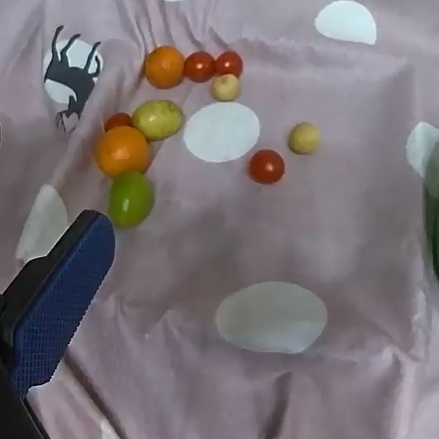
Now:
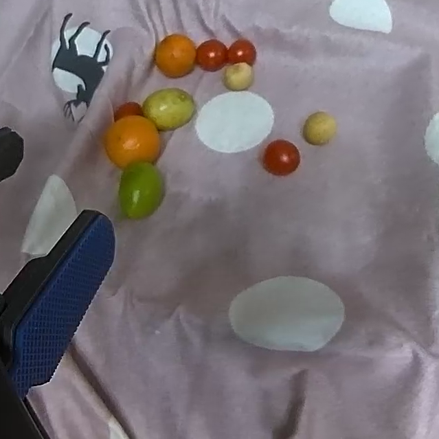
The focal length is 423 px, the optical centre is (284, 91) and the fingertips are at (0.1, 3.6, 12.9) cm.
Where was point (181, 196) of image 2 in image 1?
[170, 204]
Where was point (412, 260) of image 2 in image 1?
[393, 267]
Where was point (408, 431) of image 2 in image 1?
[390, 432]
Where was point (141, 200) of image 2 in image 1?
[131, 208]
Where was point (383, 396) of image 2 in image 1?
[365, 399]
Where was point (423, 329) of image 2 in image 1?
[404, 333]
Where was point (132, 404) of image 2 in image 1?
[124, 407]
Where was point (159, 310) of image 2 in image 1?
[148, 316]
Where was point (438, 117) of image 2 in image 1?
[420, 126]
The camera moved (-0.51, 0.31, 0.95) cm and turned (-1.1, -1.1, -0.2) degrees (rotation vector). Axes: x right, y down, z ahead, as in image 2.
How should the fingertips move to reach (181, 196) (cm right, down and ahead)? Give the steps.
Match in image 1: (170, 204)
Lens distortion: small
Without the rotation = (170, 204) rotated by (1.1, 1.1, 0.2) degrees = (179, 194)
Disparity in x = 179 - 181 = -2 px, too small to triangulate
Depth by eye ≈ 31.4 cm
Right of the camera ≈ -8.0 cm
Down from the camera ≈ 8.1 cm
From the fingertips = (right, down, depth) - fingertips = (-8.0, 8.1, 31.4) - (0.1, 3.6, 12.9) = (-8.1, 4.5, 18.5) cm
Between the fingers? no
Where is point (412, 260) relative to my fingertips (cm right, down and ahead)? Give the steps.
Match in image 1: (393, 267)
Lens distortion: too large to triangulate
Depth by eye ≈ 25.1 cm
Right of the camera ≈ 8.3 cm
Down from the camera ≈ 11.0 cm
From the fingertips = (right, down, depth) - fingertips = (8.3, 11.0, 25.1) - (0.1, 3.6, 12.9) = (8.2, 7.4, 12.2) cm
Between the fingers? no
